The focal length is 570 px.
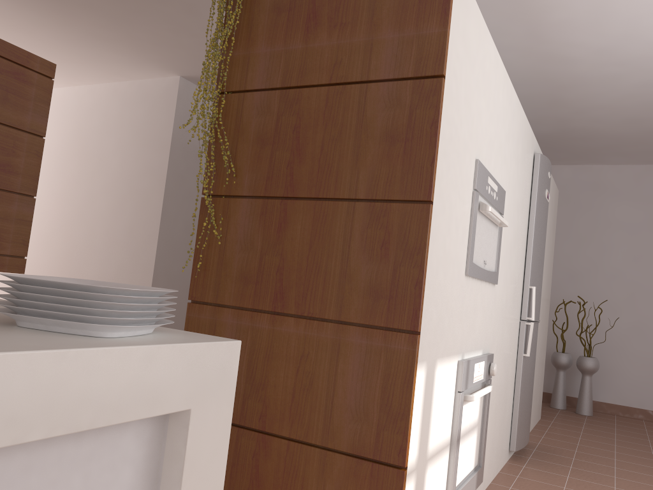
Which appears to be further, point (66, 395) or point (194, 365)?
point (194, 365)

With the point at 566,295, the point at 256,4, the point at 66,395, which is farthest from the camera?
the point at 566,295

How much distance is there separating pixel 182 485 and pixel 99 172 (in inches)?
179

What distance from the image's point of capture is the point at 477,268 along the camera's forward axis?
231 centimetres

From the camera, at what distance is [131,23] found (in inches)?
147

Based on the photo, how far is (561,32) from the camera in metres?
3.22

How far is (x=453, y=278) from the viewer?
2015 millimetres

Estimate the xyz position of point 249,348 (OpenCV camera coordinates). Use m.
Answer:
(-0.27, 0.36, 1.97)

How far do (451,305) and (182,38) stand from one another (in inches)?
113

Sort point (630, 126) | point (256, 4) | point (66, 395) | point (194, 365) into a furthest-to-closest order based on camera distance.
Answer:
point (630, 126) → point (256, 4) → point (194, 365) → point (66, 395)

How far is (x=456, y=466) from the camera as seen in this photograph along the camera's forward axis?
2147mm

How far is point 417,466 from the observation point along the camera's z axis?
1.78 metres

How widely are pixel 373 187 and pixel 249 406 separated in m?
0.86

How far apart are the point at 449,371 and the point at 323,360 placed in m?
0.51

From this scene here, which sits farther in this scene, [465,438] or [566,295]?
[566,295]

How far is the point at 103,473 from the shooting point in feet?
2.48

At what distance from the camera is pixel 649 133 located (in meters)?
4.73

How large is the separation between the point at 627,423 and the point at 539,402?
104 centimetres

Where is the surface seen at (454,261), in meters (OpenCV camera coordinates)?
(0.46, 0.06, 2.02)

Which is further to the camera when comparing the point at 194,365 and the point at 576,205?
the point at 576,205

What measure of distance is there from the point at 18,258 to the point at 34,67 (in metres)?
1.04

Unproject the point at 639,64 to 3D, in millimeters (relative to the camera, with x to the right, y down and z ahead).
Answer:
(1946, -1119, 3512)

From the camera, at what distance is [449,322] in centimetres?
201
